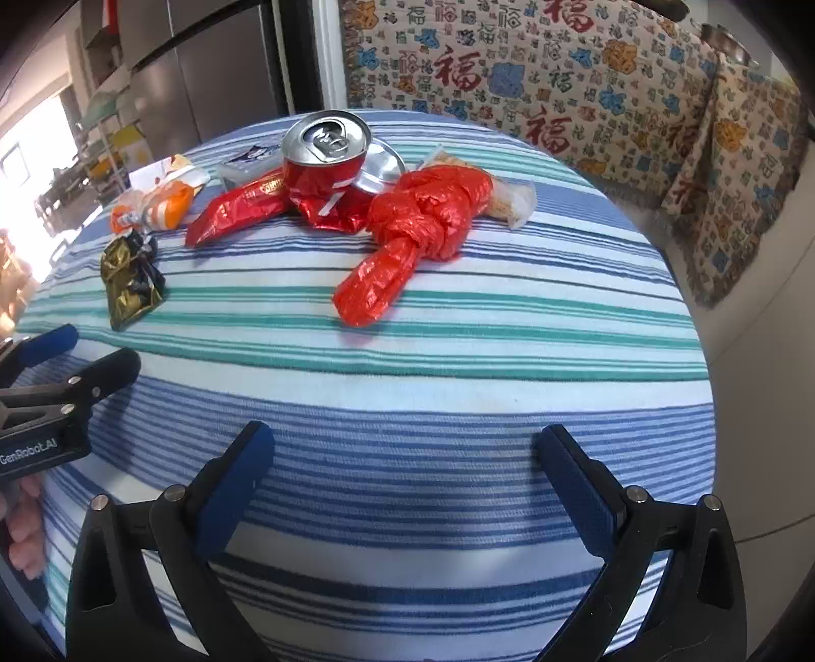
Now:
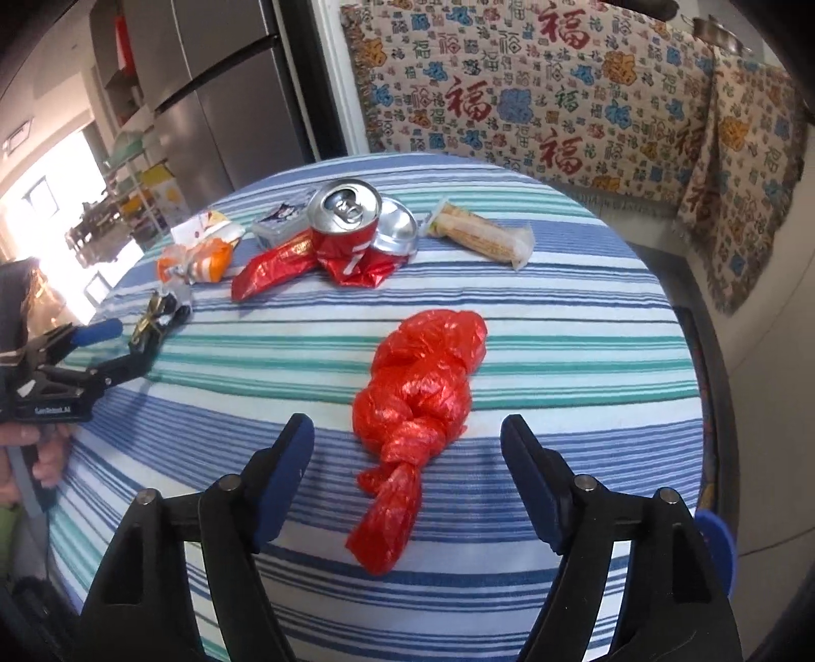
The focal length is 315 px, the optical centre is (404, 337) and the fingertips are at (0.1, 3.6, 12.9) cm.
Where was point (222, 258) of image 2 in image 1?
[181, 202]
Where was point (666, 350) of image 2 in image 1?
[678, 328]
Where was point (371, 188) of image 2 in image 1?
[359, 122]
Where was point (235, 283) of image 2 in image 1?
[191, 227]
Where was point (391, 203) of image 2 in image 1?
[378, 145]
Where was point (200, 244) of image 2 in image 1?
[159, 188]
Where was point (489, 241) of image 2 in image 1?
[486, 194]
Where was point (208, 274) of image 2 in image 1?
[164, 221]
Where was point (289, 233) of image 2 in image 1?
[258, 173]
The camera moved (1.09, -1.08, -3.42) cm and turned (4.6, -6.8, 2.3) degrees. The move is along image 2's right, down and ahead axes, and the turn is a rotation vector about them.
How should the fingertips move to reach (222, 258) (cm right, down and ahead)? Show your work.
Match in image 1: (181, 202)
Lens distortion: too large to triangulate
Depth ≈ 23.8 cm
Right of the camera ≈ -16.1 cm
Down from the camera ≈ -7.0 cm
From the fingertips = (right, down, depth) - fingertips = (-16.1, -7.0, 23.8) - (0.1, 3.6, 12.9) = (-16.2, -10.6, 10.9) cm
Between the fingers? no
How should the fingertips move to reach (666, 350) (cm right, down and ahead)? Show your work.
Match in image 1: (678, 328)
Lens distortion: too large to triangulate
Depth ≈ 15.2 cm
Right of the camera ≈ 17.1 cm
Down from the camera ≈ 0.8 cm
From the fingertips = (right, down, depth) - fingertips = (17.1, 0.8, 15.2) - (0.1, 3.6, 12.9) = (17.0, -2.8, 2.3) cm
Between the fingers? no
